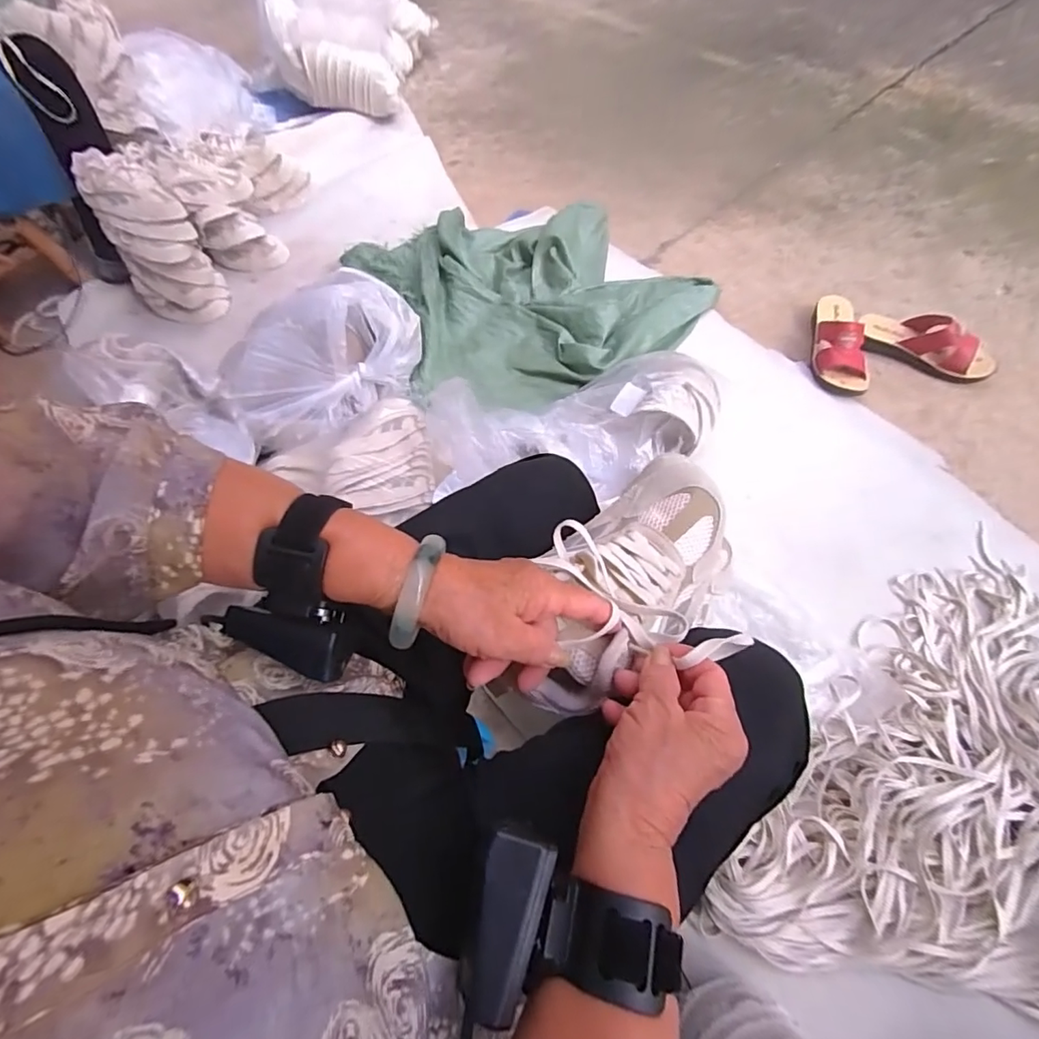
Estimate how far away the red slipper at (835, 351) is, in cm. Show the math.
Edges: (840, 296), (840, 394)
Real size parallel to the image plane ≈ 18.3 cm
Size in pixels = 394 - 296 = 98 px
Focal length ≈ 520 px
Depth = focal length · real size / size in pixels = 520 · 18.3 / 98 = 97.1 cm
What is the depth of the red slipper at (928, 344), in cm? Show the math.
Edges: (860, 316), (994, 372)
Real size parallel to the image plane ≈ 26.6 cm
Size in pixels = √((994 - 860)² + (372 - 316)²) = 145 px
Depth = focal length · real size / size in pixels = 520 · 26.6 / 145 = 95.4 cm
